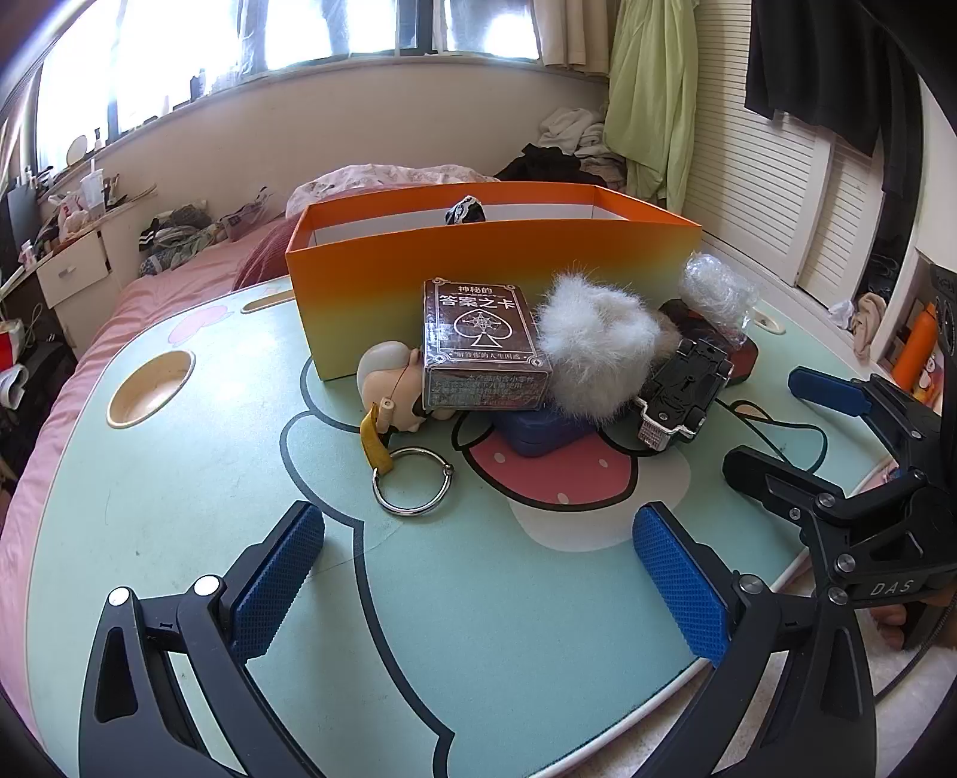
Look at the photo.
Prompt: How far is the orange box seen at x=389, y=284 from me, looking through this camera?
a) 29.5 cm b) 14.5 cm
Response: b

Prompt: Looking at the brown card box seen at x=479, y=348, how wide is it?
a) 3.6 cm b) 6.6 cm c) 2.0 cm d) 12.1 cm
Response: a

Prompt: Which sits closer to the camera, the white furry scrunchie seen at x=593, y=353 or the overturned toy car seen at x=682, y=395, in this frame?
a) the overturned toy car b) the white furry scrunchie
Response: b

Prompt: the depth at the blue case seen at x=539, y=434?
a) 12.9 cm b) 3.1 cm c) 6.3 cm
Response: a

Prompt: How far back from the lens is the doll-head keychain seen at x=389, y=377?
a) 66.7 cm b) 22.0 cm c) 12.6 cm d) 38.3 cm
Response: c

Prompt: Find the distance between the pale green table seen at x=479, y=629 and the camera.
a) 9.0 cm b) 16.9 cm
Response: a

